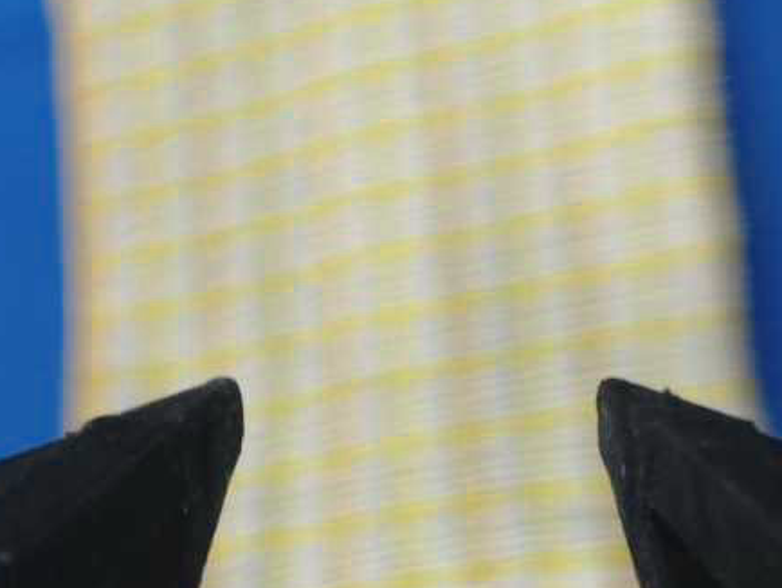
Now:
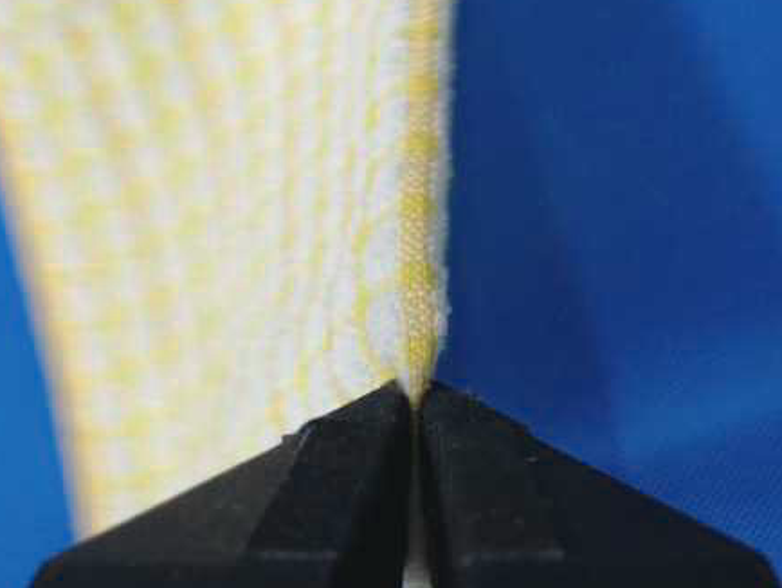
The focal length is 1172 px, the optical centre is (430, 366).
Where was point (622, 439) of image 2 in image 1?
out of view
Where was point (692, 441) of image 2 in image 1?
out of view
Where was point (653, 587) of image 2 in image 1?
on the gripper
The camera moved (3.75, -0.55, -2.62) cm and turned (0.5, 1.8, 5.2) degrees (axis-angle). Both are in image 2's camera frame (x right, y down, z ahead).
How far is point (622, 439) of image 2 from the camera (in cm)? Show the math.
Same point in image 1: out of view, so can't triangulate
Depth by eye: about 24.6 cm
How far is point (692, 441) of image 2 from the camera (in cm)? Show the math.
Same point in image 1: out of view, so can't triangulate
Depth by eye: about 24.2 cm
